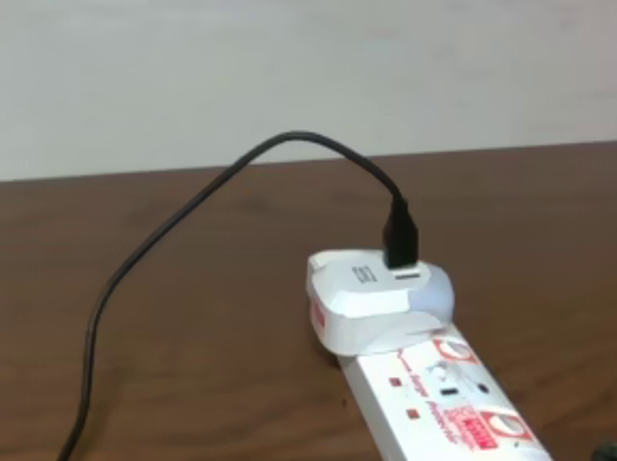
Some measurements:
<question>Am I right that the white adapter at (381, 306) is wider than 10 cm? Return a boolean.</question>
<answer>false</answer>
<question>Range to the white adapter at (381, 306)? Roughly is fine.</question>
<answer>34 cm</answer>
